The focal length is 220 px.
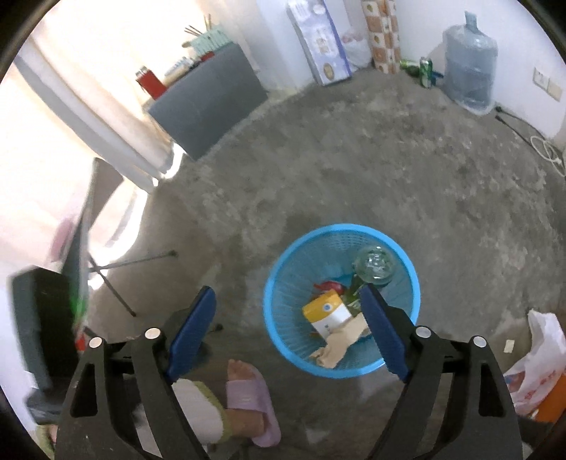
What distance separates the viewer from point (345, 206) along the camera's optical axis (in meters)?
0.629

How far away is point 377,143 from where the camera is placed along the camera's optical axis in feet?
2.255

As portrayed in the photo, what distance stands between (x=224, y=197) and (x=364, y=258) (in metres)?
0.646

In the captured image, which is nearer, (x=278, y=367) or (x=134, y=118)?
(x=278, y=367)

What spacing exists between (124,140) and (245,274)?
0.964 meters

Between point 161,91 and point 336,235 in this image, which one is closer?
point 336,235

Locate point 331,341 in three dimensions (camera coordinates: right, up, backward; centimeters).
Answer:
(7.3, -18.8, -33.9)

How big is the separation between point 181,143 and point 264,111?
0.463 m

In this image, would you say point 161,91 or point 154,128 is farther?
point 154,128

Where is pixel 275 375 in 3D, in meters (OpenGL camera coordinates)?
(-0.040, -0.385, -0.493)

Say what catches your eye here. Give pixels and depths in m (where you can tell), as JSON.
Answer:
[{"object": "pink slipper", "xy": [247, 395], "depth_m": 0.407}, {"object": "red snack packet", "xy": [328, 286]}, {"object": "folding stand", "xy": [118, 293]}, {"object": "blue mesh waste basket", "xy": [283, 319]}, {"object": "white plastic bag", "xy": [533, 361]}, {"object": "grey cabinet", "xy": [208, 102], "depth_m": 0.867}]

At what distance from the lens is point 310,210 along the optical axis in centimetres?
66.5

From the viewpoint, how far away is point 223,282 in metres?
0.662

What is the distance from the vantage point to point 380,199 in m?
0.599

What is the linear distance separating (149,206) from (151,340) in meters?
1.226

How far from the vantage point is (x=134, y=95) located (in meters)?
0.753

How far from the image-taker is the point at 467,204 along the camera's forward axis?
48.7 cm

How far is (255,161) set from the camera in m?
0.855
